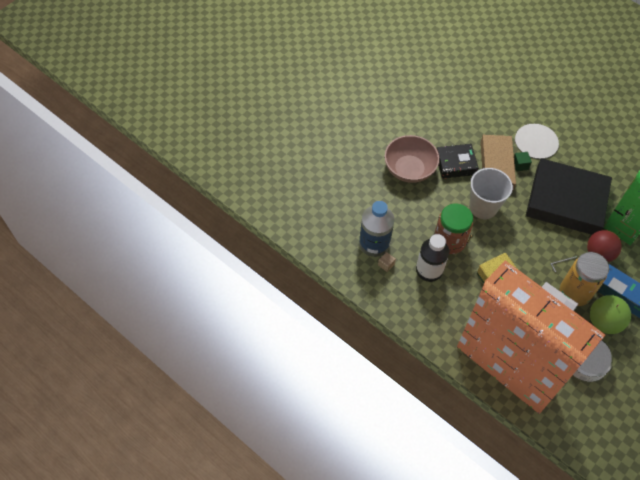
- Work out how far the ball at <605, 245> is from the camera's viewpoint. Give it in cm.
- 156 centimeters
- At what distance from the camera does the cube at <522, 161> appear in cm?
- 170 centimeters
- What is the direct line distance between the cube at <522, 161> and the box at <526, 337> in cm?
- 54 centimeters
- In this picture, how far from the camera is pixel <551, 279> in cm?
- 159 centimeters
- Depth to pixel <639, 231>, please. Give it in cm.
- 158 centimeters
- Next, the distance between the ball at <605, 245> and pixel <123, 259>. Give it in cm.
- 101 centimeters
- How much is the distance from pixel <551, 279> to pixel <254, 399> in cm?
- 70 centimeters
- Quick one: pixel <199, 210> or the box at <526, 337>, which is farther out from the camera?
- pixel <199, 210>
